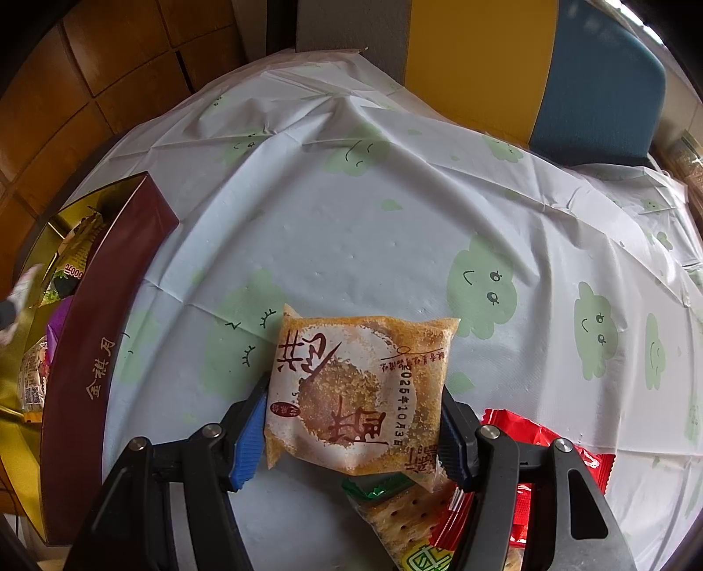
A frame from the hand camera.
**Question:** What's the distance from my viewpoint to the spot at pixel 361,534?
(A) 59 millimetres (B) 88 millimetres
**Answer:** B

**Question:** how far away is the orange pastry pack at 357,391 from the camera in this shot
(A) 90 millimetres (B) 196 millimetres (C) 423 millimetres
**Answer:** A

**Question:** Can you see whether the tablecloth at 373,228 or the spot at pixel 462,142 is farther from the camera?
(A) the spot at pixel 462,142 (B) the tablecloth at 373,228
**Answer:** A

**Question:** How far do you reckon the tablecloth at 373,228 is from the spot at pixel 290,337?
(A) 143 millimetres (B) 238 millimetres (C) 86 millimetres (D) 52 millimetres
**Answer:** C

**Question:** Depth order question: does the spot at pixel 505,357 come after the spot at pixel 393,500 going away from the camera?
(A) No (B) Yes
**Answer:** B

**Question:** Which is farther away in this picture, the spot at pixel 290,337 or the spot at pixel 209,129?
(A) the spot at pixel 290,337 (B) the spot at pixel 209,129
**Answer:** B

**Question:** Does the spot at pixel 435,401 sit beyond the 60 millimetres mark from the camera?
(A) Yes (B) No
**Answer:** A

